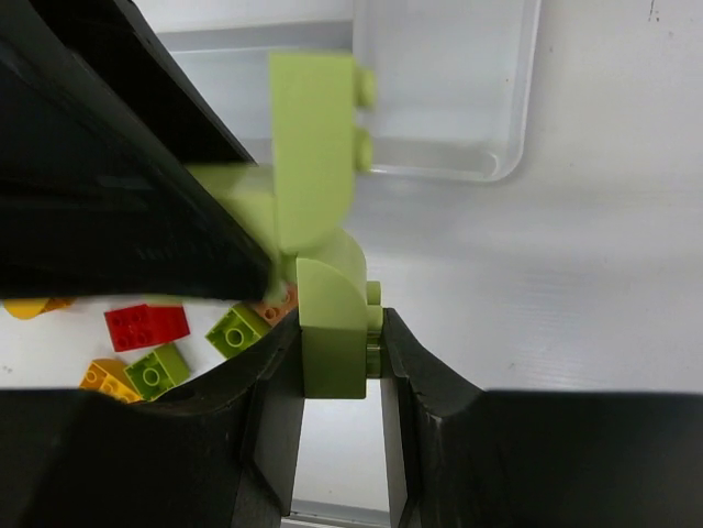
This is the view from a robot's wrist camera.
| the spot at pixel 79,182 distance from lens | 93 millimetres. |
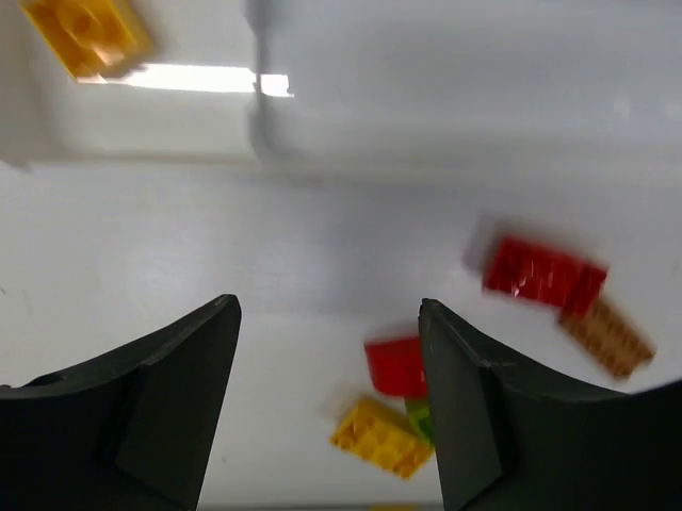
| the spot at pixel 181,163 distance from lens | 206 millimetres. |
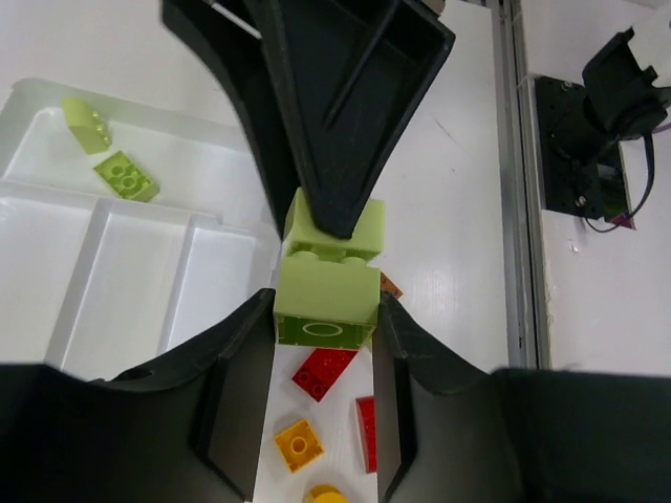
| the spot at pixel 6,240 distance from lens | 361 millimetres. |
